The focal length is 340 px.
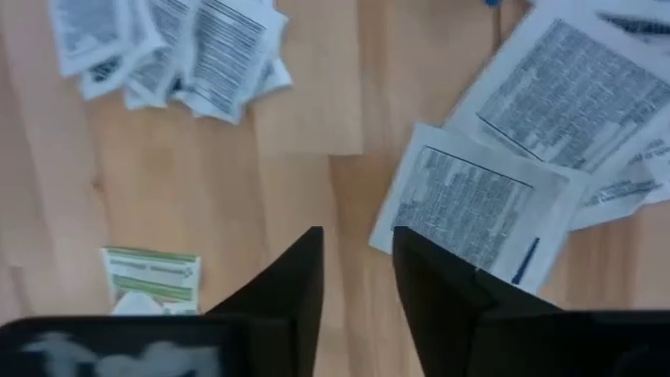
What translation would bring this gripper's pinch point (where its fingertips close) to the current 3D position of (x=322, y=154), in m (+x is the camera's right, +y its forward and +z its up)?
(-0.014, 0.023, 0.031)

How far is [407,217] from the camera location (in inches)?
4.95

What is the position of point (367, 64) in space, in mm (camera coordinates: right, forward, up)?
(13, 120, 43)

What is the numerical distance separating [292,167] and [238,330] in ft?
0.341

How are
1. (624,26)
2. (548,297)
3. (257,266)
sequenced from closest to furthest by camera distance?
(624,26) < (548,297) < (257,266)

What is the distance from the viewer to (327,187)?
0.440ft

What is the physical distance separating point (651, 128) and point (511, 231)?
48 mm

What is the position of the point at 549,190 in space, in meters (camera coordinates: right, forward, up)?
(0.070, 0.109, -0.001)

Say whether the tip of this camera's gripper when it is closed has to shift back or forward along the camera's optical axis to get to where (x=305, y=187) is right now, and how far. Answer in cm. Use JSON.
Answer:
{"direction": "forward", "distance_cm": 2.8}

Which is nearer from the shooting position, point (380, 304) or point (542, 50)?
point (542, 50)

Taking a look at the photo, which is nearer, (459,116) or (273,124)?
(459,116)

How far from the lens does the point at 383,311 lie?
13.7 cm

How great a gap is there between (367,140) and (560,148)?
6.2cm

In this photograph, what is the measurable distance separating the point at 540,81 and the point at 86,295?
23.6cm

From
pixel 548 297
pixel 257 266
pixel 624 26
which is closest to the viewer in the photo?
pixel 624 26

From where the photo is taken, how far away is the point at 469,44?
0.361 ft

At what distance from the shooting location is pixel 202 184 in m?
0.151

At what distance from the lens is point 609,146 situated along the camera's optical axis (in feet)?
0.334

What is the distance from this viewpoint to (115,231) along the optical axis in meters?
0.172

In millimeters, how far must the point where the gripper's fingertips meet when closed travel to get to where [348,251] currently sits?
29

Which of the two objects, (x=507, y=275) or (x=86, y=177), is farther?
(x=86, y=177)

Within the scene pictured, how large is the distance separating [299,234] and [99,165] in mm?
108

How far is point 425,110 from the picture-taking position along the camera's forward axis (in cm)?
11.8

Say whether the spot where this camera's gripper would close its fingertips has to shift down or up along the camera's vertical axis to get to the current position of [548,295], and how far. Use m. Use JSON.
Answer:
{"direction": "down", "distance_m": 0.019}

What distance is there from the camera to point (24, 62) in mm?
168

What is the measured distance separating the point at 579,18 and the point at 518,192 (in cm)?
5.3

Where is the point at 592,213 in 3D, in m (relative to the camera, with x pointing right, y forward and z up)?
(0.082, 0.107, -0.008)
